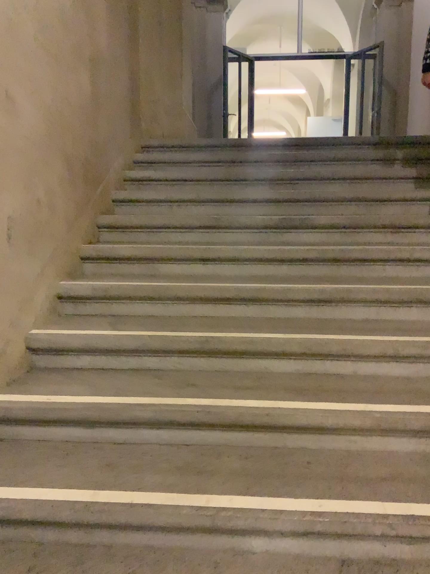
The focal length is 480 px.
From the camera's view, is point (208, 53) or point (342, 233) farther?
point (208, 53)

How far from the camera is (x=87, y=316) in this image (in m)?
2.16

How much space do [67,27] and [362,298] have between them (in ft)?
6.38

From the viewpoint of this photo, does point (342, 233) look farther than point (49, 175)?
Yes

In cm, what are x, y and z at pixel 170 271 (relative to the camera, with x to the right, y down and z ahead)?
(-22, -5, 243)

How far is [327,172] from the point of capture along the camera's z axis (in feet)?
10.7

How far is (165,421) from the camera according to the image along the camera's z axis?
164 centimetres

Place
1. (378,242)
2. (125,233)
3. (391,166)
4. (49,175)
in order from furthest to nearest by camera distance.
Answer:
(391,166) > (125,233) > (378,242) > (49,175)

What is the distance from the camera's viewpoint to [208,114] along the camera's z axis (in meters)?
4.97

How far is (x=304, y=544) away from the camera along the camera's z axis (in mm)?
1317

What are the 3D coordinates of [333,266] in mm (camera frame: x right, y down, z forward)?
(607, -70, 2414)

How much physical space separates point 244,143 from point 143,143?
2.67 ft

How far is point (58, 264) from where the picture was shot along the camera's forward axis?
88.7 inches

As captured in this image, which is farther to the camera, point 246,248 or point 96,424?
point 246,248

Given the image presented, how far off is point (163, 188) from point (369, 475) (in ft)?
7.34

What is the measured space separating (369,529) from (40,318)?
4.91ft

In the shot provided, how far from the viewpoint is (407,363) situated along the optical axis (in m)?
1.83

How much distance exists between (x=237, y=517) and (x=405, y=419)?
0.66m

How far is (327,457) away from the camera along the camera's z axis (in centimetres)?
155

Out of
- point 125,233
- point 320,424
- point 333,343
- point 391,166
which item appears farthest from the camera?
point 391,166

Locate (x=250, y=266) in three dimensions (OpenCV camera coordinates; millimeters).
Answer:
(189, -71, 2445)

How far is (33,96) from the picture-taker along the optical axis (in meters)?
2.00

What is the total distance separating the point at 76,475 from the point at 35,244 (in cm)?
100
